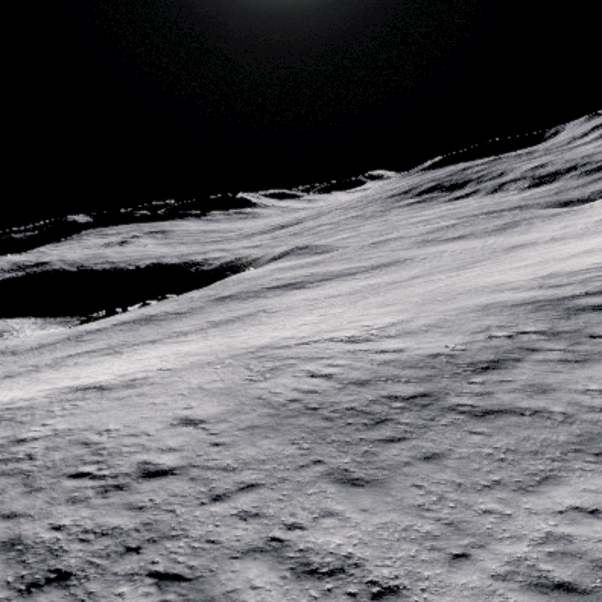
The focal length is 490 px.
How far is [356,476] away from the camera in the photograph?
1012cm

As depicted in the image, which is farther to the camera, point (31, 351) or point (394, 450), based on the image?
point (31, 351)

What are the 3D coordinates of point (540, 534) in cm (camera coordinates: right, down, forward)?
(377, 376, 779)

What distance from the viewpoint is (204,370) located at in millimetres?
20647

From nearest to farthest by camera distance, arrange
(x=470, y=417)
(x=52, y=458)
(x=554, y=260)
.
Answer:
(x=470, y=417)
(x=52, y=458)
(x=554, y=260)

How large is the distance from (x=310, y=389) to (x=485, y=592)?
922 centimetres

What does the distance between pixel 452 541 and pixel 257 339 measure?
19577 millimetres

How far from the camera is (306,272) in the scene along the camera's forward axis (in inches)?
2596

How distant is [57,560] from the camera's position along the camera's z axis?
8412 mm

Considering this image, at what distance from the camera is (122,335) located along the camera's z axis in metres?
47.5

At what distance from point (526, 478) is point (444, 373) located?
5.92 m

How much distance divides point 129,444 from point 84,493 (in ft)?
8.27

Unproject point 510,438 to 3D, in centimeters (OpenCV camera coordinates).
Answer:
(449, 307, 1086)

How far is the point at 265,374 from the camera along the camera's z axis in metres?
18.1

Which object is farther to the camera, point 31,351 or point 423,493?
point 31,351

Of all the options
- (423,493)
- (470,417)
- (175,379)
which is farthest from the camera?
(175,379)

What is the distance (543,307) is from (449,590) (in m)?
15.7

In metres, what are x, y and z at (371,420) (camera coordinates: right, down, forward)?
(1.80, 3.19, 12.69)

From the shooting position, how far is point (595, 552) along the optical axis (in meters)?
7.25

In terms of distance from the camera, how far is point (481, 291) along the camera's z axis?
26.3 m

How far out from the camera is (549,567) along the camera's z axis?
706cm

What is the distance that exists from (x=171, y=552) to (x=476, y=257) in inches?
1756

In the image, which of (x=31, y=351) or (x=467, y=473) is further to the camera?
(x=31, y=351)
